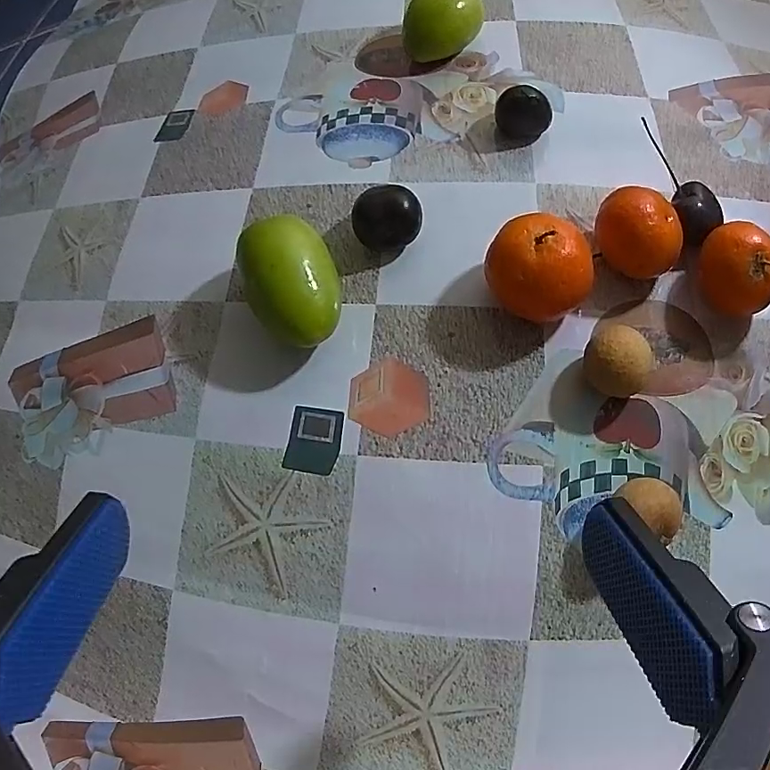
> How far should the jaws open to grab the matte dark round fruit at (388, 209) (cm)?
Around 2.8 cm across.
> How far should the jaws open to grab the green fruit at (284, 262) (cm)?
Around 3.6 cm across.
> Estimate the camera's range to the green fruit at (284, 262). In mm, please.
Its depth is about 199 mm.
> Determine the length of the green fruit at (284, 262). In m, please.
I'd put the green fruit at (284, 262) at 0.052 m.
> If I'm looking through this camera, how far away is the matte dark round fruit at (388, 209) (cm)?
It's roughly 21.3 cm from the lens.
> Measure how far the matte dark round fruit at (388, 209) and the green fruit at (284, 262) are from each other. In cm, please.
Close to 4.8 cm.
